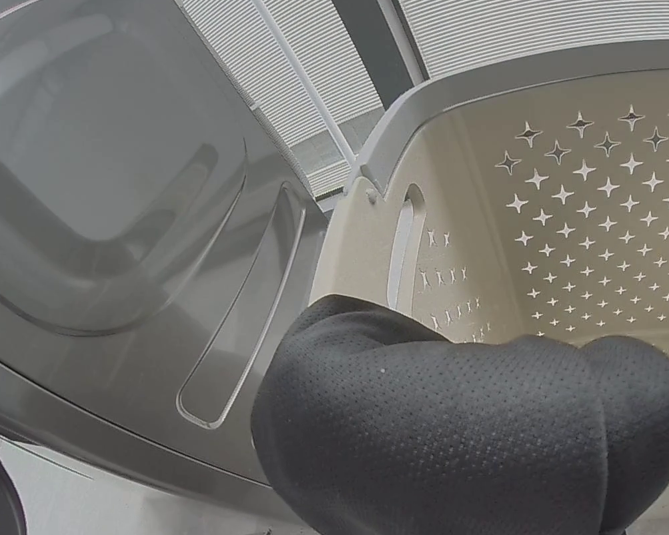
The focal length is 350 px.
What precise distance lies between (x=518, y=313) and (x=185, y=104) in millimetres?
404

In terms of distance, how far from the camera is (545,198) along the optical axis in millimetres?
265

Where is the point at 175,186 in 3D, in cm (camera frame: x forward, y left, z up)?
(29.3, 13.3, 7.0)

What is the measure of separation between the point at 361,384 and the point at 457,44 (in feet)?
2.528

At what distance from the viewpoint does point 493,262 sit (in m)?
0.311

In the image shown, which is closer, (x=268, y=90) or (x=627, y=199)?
(x=627, y=199)

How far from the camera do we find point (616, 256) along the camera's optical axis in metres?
0.274

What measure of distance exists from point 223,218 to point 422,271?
0.202 meters

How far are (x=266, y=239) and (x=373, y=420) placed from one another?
1.052ft

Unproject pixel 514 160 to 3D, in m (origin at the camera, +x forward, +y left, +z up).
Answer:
(0.254, -0.136, 0.091)

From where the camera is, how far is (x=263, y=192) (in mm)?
388

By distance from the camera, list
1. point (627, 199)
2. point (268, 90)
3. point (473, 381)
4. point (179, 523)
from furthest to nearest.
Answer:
point (268, 90) > point (179, 523) > point (627, 199) > point (473, 381)

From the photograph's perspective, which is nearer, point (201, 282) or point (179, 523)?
point (201, 282)

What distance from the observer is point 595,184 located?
239mm

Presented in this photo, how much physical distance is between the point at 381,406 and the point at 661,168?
11.93 inches

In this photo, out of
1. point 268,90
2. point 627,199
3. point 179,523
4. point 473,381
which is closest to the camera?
point 473,381

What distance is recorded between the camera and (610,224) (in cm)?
25.5

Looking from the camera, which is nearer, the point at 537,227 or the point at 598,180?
the point at 598,180

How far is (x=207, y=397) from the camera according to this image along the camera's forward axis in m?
0.263

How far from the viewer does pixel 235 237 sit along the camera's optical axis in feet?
1.110

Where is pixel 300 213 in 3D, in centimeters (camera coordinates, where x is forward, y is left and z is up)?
(43.9, 4.2, 6.6)

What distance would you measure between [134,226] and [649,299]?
49.8 cm

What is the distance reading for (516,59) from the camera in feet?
0.681
